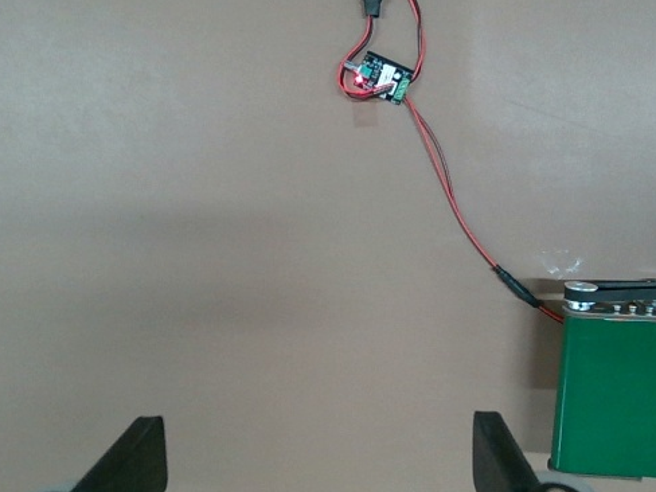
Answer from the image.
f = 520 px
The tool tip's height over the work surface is 37 cm.
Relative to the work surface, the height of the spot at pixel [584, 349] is 7 cm.
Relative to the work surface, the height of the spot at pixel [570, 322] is 6 cm.
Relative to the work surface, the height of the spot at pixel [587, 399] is 7 cm.
